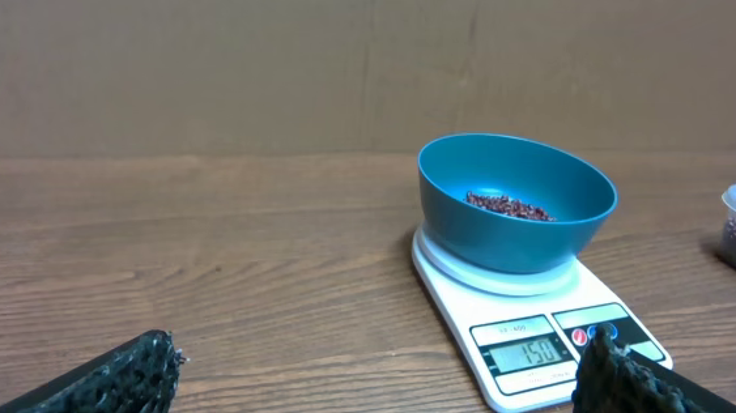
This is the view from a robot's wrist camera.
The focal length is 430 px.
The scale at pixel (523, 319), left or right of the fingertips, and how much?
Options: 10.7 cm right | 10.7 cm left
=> 10.7 cm right
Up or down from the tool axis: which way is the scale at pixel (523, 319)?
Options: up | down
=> down
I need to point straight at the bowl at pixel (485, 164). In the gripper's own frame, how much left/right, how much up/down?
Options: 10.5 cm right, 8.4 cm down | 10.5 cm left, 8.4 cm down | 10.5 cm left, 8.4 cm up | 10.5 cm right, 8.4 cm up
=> 10.5 cm right, 8.4 cm down
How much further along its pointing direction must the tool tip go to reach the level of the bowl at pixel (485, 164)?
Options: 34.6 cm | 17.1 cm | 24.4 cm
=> 34.6 cm
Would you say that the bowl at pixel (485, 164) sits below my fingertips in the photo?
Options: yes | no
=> no
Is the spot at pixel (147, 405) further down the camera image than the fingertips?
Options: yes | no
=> yes
